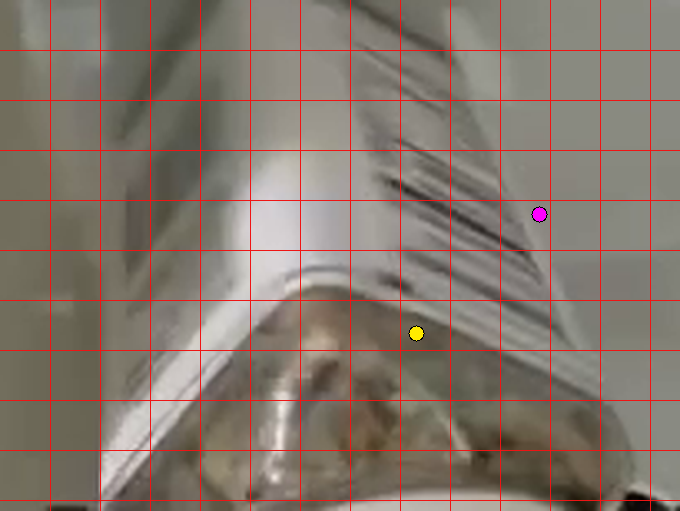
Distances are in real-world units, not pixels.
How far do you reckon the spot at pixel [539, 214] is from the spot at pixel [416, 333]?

10.8 centimeters

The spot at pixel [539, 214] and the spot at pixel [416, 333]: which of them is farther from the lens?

the spot at pixel [539, 214]

